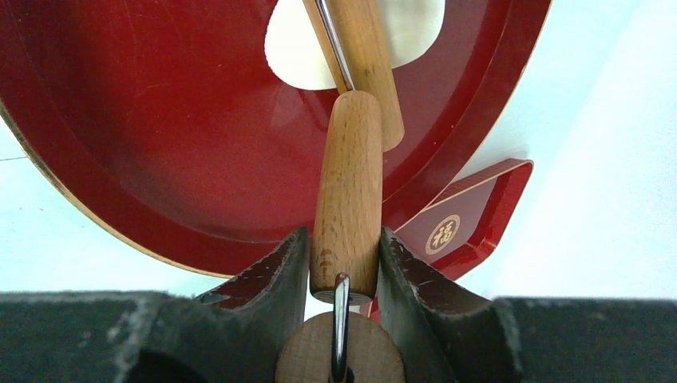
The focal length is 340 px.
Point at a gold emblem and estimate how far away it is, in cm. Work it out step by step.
Pixel: (441, 237)
Opposite edges: (426, 251), (459, 217)
Size in pixels = √((459 - 426)² + (251 - 217)²) = 47 px
Physical size ≈ 5.6 cm
Distance from the camera = focal length · physical size / size in pixels = 340 · 5.6 / 47 = 40.5 cm
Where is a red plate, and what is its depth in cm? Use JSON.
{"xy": [160, 125], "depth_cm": 15.2}
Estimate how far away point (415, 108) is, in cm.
25.1
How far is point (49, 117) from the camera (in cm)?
12.1
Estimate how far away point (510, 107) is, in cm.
33.4
